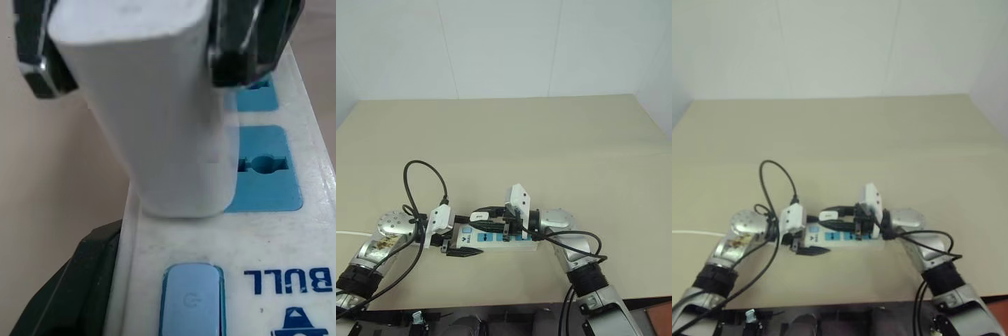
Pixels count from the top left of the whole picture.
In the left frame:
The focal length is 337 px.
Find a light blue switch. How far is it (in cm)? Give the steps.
Location: (192, 308)
Edges: (162, 310), (219, 310)
Apparent span = 219 - 162 = 57 px
Real span ≈ 1.1 cm
Distance from the camera = focal length * real span / apparent span = 337 * 1.1 / 57 = 6.5 cm
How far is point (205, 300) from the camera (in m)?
0.069
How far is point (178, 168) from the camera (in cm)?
6.8
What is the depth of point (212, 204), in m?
0.080
